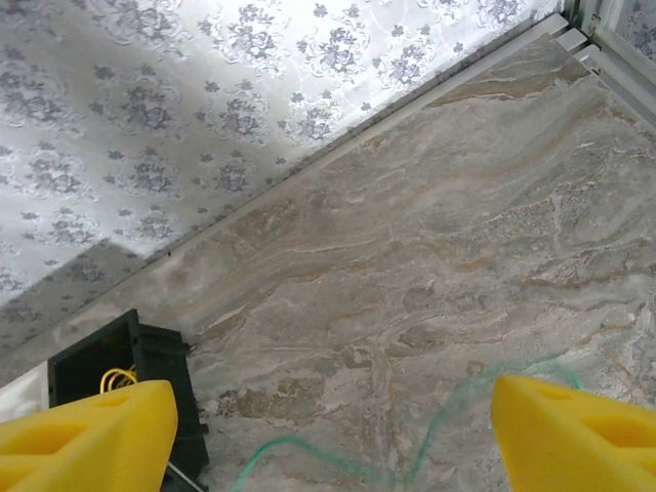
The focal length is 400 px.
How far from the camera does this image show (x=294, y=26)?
1.128ft

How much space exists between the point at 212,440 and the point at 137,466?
0.371 m

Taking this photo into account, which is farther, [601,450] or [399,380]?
[399,380]

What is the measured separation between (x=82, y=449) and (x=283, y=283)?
37.2 cm

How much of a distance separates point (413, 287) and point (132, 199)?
315 millimetres

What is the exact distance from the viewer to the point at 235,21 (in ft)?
1.054

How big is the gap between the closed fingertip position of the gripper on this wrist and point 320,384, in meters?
0.305

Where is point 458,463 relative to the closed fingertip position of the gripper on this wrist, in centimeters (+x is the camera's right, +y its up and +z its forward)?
(10.3, -13.9, 22.5)

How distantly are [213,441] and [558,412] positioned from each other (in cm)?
40.5

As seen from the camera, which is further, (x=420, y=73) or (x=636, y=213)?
(x=420, y=73)

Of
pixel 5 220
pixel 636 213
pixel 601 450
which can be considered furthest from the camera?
pixel 5 220

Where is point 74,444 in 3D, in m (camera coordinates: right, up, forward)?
(-0.041, -0.032, 0.064)

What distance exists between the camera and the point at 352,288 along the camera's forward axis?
0.402 metres

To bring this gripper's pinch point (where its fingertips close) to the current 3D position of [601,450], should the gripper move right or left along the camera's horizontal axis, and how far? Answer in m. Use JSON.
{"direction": "right", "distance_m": 0.040}

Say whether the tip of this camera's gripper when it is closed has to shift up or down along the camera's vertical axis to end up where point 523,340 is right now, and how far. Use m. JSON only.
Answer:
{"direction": "down", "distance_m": 0.043}

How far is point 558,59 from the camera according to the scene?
39.9cm

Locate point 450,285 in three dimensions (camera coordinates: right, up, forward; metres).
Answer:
(0.111, -0.036, 0.367)

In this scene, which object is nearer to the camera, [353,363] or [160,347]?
[353,363]

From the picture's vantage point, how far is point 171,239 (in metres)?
0.516

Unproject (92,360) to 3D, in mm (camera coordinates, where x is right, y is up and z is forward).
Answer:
(-255, -123, 428)

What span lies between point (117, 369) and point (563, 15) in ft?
2.016

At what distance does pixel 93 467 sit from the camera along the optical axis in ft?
0.210

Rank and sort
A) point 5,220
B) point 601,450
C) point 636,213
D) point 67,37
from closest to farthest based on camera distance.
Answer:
point 601,450 < point 67,37 < point 636,213 < point 5,220

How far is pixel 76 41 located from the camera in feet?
0.954

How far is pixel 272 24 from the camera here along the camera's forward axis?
0.335 m

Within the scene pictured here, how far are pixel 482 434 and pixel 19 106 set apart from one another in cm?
45.1

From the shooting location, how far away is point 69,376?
1.374ft
